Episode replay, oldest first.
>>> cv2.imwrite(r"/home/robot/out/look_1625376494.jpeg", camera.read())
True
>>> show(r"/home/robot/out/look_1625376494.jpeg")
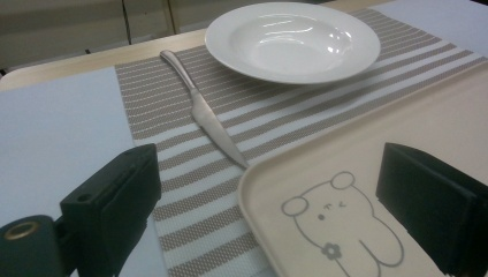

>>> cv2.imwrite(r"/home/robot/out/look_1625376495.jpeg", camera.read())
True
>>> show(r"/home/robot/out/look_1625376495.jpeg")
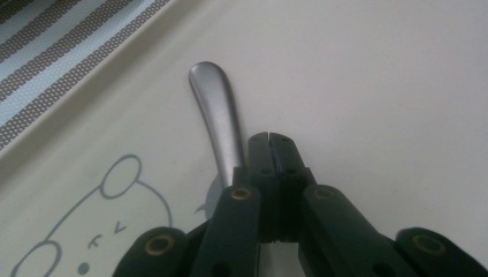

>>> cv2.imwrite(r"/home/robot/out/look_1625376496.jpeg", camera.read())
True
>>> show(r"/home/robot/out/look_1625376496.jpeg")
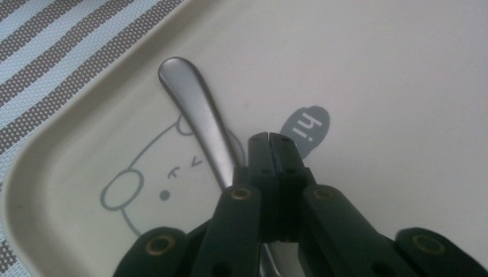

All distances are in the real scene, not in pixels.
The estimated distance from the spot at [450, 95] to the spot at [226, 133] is 11.1 centimeters.
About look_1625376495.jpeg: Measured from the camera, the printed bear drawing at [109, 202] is 11.0 centimeters away.
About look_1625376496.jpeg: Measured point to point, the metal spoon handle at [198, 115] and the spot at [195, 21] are 5.2 centimeters apart.
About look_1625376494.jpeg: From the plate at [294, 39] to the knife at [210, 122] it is 19.6 centimeters.
